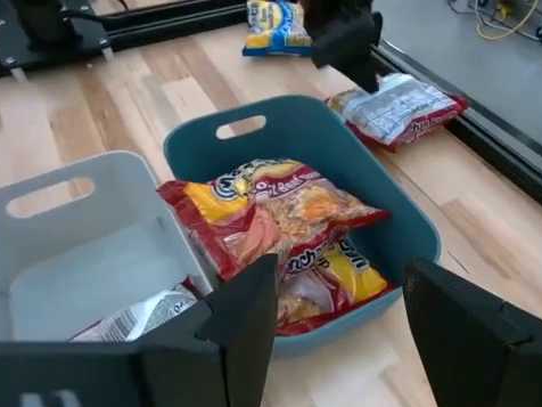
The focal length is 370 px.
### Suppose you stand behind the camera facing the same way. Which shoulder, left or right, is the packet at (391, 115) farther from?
left

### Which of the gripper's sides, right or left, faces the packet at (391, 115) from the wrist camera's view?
right

